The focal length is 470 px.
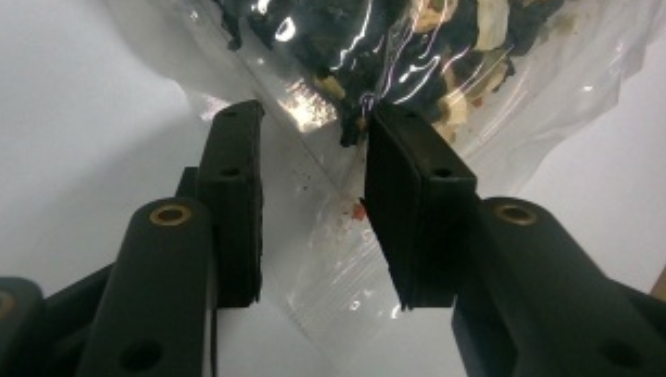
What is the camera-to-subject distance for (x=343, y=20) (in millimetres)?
100

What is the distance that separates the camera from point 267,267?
0.326 ft

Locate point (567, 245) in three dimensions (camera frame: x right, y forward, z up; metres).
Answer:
(0.033, 0.071, -0.008)

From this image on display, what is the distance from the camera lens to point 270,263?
0.099 meters

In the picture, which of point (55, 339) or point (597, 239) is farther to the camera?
point (597, 239)

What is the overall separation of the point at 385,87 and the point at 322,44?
0.057 feet

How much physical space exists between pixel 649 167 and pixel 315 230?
0.426 ft

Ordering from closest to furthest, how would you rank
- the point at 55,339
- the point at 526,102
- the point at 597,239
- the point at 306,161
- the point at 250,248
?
the point at 55,339, the point at 250,248, the point at 306,161, the point at 526,102, the point at 597,239

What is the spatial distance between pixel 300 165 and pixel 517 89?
0.060 m

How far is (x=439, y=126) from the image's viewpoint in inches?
4.42

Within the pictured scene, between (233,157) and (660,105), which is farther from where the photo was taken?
(660,105)

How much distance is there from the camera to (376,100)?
10.5 cm

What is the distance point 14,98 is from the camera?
0.085 m

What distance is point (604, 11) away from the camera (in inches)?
5.19

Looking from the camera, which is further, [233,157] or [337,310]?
[337,310]

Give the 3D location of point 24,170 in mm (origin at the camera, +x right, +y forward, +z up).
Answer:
(-60, 86, 3)

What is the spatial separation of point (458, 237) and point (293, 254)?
35 mm

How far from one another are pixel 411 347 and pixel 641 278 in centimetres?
9.2

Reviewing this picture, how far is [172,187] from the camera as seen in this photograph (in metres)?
0.098

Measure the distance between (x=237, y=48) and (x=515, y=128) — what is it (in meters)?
0.075

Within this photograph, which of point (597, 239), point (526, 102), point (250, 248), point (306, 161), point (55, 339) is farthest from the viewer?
point (597, 239)

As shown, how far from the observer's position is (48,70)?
8.7 cm

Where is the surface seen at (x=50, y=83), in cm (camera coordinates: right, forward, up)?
(-5.6, 8.7, 2.1)
